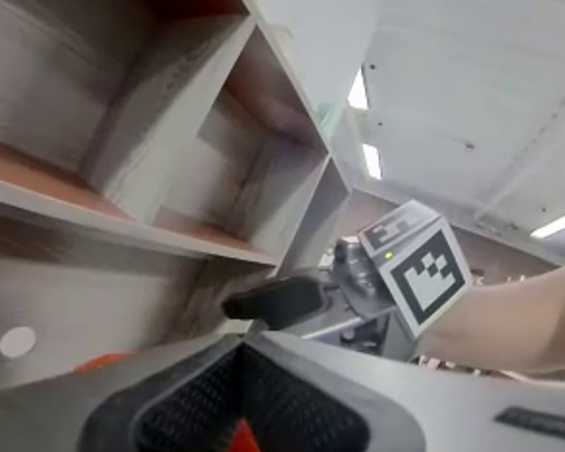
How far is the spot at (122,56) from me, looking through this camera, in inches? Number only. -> 9.3
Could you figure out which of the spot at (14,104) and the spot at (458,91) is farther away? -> spot at (458,91)
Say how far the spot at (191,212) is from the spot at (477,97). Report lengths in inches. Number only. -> 110.1
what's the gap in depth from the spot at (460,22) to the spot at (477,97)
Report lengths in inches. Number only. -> 24.0
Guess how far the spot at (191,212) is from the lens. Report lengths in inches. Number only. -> 17.2
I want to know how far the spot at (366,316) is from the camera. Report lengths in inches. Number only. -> 8.1
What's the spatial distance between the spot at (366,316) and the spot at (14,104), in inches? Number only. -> 13.0
